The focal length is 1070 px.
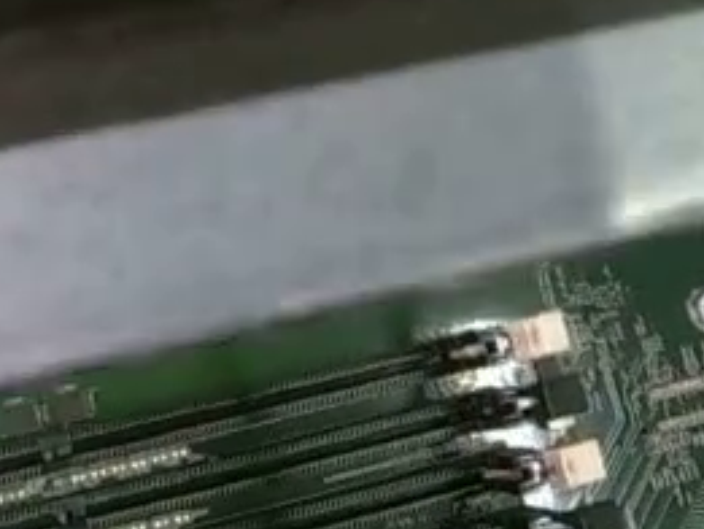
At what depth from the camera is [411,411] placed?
18.8cm

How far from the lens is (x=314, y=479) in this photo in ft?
0.599

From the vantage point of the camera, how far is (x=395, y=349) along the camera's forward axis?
189mm

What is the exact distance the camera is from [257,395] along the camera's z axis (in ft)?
0.599

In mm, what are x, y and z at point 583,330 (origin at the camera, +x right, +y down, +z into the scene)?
(41, 12, 201)

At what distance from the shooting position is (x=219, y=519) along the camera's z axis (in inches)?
7.01

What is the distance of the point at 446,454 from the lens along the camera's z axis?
188 mm

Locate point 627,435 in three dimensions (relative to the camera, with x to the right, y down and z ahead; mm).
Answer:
(48, 30, 200)

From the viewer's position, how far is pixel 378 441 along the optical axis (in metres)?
0.186

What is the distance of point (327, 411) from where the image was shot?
7.27 inches

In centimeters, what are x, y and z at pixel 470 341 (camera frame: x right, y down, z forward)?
(2.0, 1.3, 18.8)

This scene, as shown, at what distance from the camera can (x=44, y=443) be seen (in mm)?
173
